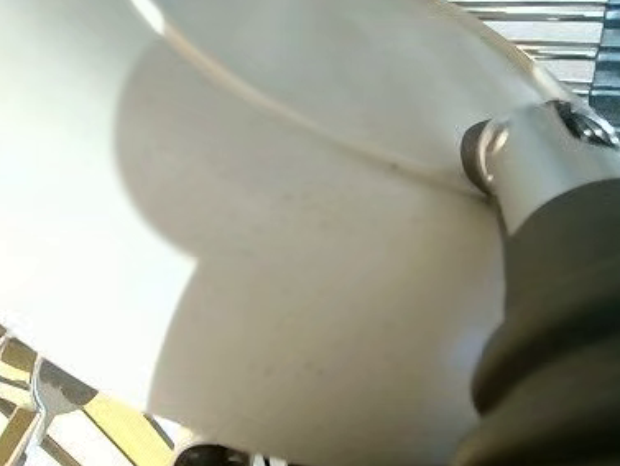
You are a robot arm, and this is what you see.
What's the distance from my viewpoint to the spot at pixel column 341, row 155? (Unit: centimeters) 8.8 centimeters
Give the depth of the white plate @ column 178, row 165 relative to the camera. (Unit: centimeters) 8.3 centimeters
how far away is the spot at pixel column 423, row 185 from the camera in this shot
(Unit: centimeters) 9.0 centimeters
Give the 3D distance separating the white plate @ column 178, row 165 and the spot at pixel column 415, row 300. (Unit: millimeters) 45 millimeters
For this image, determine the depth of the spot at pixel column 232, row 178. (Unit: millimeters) 83 millimeters
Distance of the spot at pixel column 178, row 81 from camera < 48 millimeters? no
